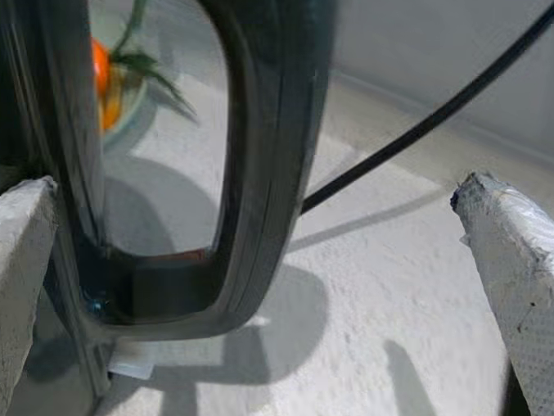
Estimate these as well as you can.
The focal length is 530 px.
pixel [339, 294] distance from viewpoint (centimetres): 35
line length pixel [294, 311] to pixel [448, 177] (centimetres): 15
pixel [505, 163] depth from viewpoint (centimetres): 38
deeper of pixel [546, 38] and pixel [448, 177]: pixel [448, 177]
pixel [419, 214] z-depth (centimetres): 39
